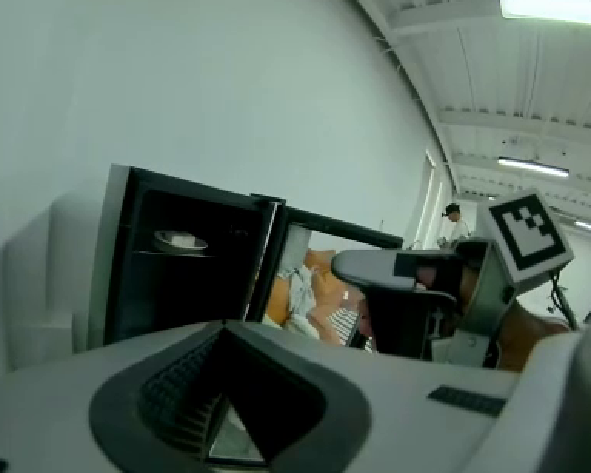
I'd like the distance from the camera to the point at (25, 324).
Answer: 45.2 cm
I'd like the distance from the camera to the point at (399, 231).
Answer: 299.7 cm
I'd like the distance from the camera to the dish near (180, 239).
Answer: 54.3 cm
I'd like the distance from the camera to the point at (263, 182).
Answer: 112.1 cm
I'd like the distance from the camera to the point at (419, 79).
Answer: 211.1 cm
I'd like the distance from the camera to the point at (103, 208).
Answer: 49.1 cm
